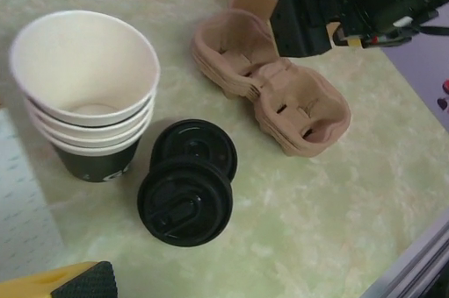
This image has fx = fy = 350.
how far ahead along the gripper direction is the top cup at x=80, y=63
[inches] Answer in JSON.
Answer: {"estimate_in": 7.2}
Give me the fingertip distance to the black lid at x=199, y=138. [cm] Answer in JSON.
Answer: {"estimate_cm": 27.9}
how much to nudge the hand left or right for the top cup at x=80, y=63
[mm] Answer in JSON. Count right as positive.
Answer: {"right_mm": -151}
